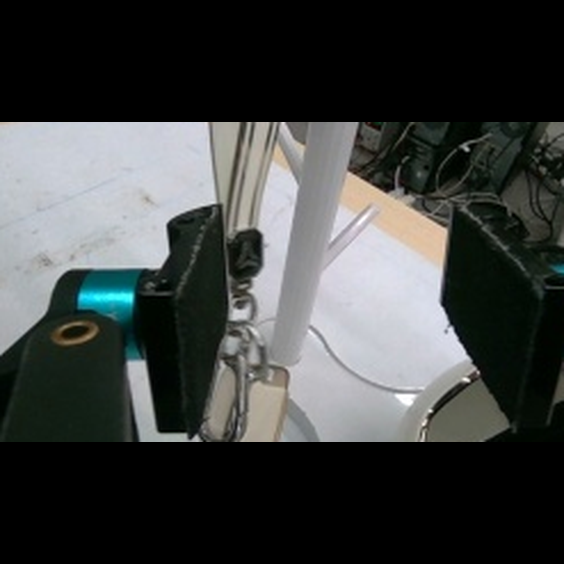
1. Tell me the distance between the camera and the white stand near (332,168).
21.0 centimeters
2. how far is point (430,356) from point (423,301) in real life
5.5 centimeters
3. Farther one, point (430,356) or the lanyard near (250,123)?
Point (430,356)
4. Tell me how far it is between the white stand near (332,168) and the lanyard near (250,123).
6.9 centimeters
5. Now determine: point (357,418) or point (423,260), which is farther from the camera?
Point (423,260)
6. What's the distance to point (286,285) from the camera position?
26.6 centimeters
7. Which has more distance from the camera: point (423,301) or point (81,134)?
Point (81,134)
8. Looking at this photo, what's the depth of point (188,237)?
9.9 centimeters
